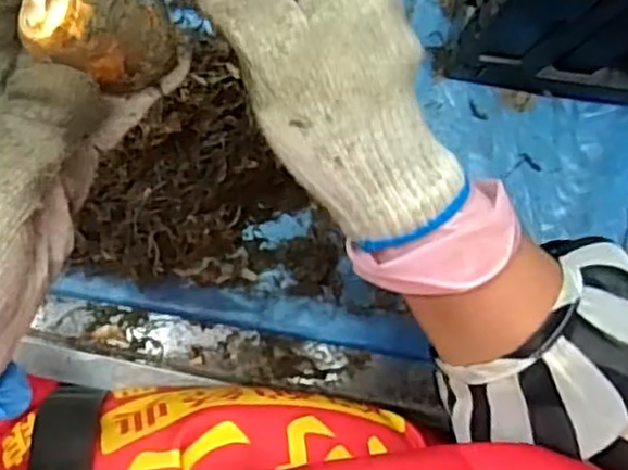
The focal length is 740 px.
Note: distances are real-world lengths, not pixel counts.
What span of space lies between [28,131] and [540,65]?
10.76 inches

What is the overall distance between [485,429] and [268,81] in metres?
0.17

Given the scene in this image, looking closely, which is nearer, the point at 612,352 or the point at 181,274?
the point at 612,352

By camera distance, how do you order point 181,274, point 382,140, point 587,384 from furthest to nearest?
1. point 181,274
2. point 587,384
3. point 382,140

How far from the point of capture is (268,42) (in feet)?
0.83

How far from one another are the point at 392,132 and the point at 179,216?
17.7 centimetres

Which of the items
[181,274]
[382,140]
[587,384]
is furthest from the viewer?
[181,274]

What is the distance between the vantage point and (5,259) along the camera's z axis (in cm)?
24.4

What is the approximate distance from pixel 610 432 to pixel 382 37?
164mm

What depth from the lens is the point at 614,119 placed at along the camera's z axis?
18.23 inches

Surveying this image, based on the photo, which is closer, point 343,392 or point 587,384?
point 587,384

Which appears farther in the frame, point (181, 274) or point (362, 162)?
point (181, 274)

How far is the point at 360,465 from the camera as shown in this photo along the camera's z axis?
0.25 metres

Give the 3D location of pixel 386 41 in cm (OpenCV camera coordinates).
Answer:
(2.4, -6.8, 26.2)

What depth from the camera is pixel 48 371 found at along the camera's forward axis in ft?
1.36

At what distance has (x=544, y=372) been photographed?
0.30 m

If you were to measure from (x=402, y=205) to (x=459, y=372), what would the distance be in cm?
8.6

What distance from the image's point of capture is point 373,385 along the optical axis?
45.6 centimetres

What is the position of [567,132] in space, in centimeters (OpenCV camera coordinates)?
(14.6, -6.3, 46.7)

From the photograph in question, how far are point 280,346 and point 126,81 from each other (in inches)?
8.77

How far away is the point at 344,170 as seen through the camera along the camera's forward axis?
27.1 centimetres

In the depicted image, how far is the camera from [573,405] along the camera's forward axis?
0.30m

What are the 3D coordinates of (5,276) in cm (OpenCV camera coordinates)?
(-10.9, 1.5, 24.9)
